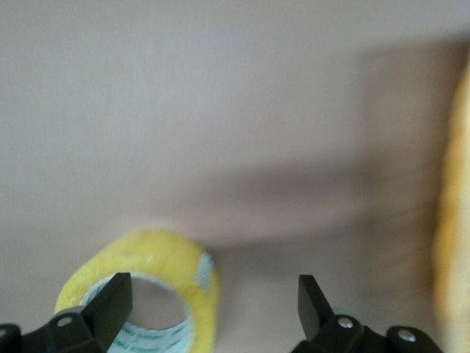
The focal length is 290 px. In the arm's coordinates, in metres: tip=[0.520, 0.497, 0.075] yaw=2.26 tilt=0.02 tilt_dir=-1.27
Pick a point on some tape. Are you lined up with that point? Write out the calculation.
Tape: at (147, 254)
Spot straight below the gripper: (225, 237)
Offset right in the picture ≈ -0.054 m
Offset up in the picture ≈ 0.003 m
Picture right, in the arm's axes = (cos(yaw), sin(yaw)) = (cos(2.26), sin(2.26)) = (-0.636, 0.772)
Picture up, in the arm's axes = (-sin(yaw), cos(yaw)) = (-0.772, -0.636)
Move = offset right × picture right + offset up × picture up = -0.054 × (-0.636, 0.772) + 0.003 × (-0.772, -0.636) = (0.032, -0.044) m
Goal = tip + move = (0.520, 0.497) + (0.032, -0.044) = (0.552, 0.453) m
Length of the move = √(0.032² + (-0.044)²) = 0.054 m
Lined up (within 0.02 m)? 0.054 ≥ 0.02, so no
